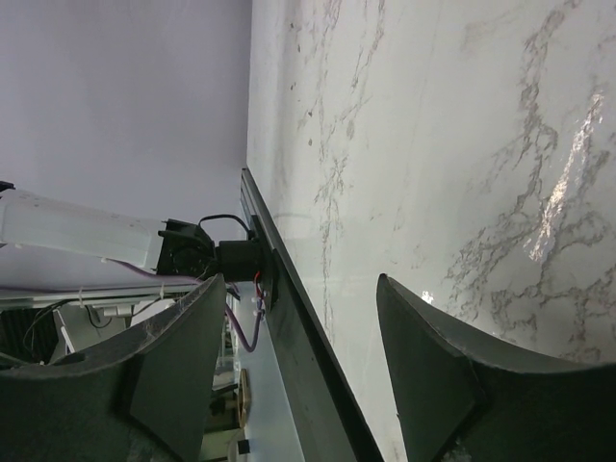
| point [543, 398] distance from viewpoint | 47 millimeters. |
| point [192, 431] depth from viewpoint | 103 millimeters. |
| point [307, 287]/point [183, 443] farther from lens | Point [307, 287]. |
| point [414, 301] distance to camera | 112 millimeters. |
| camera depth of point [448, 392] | 77 millimeters. |
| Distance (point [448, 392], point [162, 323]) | 69 millimeters. |
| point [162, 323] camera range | 95 millimeters. |
